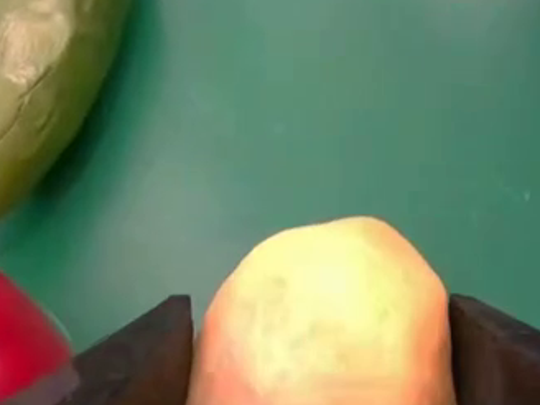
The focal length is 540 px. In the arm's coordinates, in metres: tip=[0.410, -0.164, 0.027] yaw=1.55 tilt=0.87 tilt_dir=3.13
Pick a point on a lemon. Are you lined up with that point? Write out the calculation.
Lemon: pixel (320, 361)
Going straight down, the gripper lands at: (320, 318)
Offset right in the image: about -0.002 m
Offset up in the image: about -0.014 m
Image right, in the arm's axes = (cos(yaw), sin(yaw)) = (cos(1.55), sin(1.55)) = (0.021, 1.000)
Image up, in the arm's axes = (-sin(yaw), cos(yaw)) = (-1.000, 0.021)
Move = offset right * image right + offset up * image up = -0.002 * (0.021, 1.000) + (-0.014) * (-1.000, 0.021) = (0.014, -0.002) m
New position = tip + move = (0.410, -0.164) + (0.014, -0.002) = (0.424, -0.166) m
Length of the move = sqrt(0.014^2 + (-0.002)^2) = 0.014 m
Lined up (within 0.02 m)? 0.014 < 0.02, so yes
